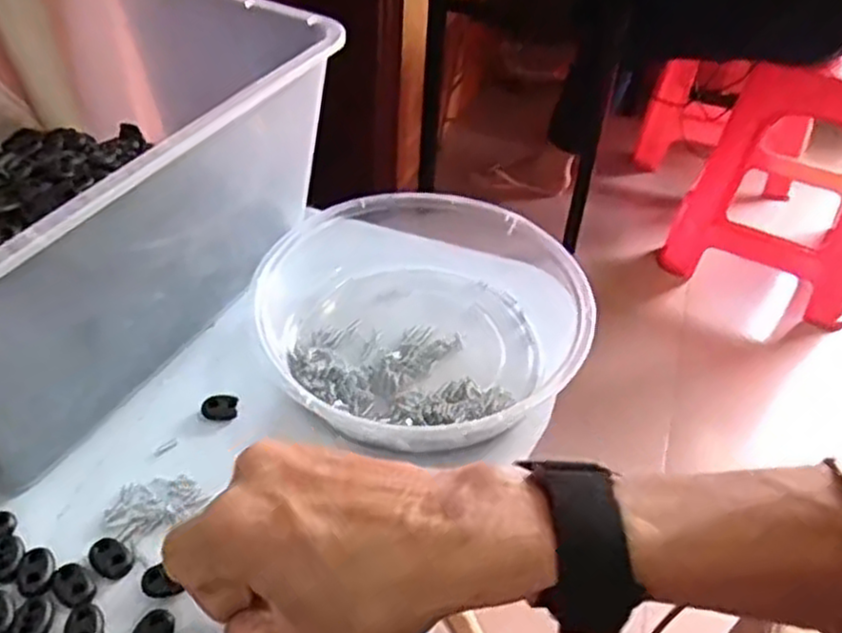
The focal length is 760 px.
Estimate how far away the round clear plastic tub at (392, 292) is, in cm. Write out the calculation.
Edge pixels: (253, 316), (596, 316)
Real span ≈ 19.5 cm
Span in pixels = 596 − 253 = 343 px
Depth = focal length × real span ÷ span in pixels = 760 × 19.5 ÷ 343 = 43.2 cm
